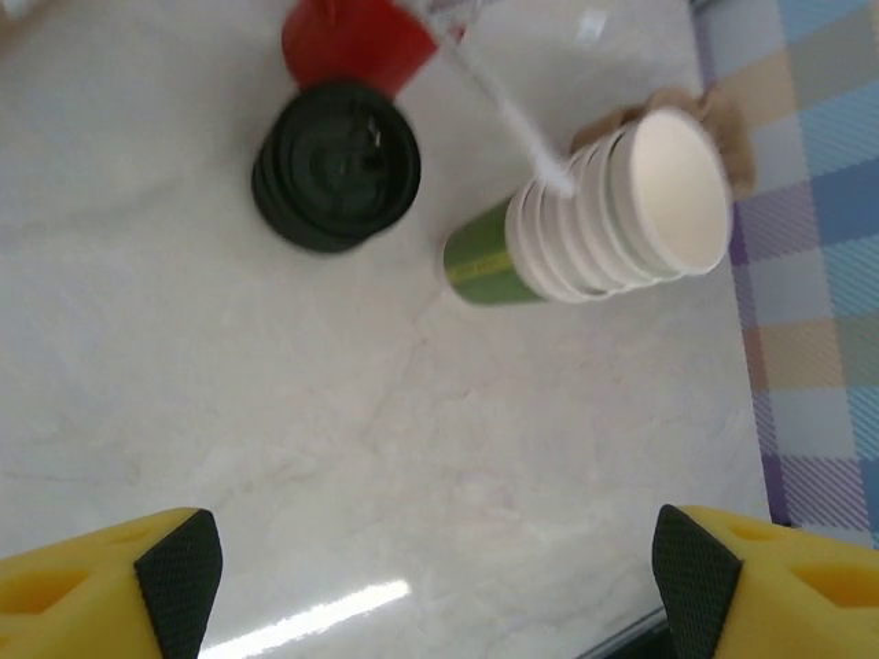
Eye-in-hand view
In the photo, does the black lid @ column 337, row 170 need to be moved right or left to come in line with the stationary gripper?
right
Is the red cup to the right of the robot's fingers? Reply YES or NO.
NO
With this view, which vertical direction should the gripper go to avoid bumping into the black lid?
down
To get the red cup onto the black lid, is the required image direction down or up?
down
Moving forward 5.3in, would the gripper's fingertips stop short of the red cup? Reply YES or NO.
YES
